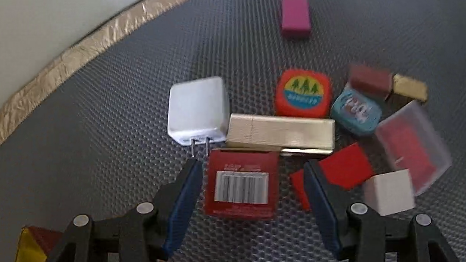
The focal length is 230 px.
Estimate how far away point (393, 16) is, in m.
0.250
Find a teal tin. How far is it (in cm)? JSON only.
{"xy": [357, 112], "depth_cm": 17.3}
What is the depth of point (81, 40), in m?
0.303
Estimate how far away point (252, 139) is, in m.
0.173
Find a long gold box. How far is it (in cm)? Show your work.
Pixel: (281, 132)
Opposite edges: (228, 131), (334, 137)
Apparent size = √((334 - 228)² + (137 - 131)²) = 106 px
Actual size ≈ 8.2 cm
Depth = focal length × actual size / apparent size = 230 × 8.2 / 106 = 17.8 cm
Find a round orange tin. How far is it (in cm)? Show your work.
Pixel: (302, 92)
Opposite edges: (275, 91), (331, 95)
Apparent size = √((331 - 275)² + (95 - 91)²) = 56 px
Actual size ≈ 4.8 cm
Depth = focal length × actual size / apparent size = 230 × 4.8 / 56 = 19.7 cm
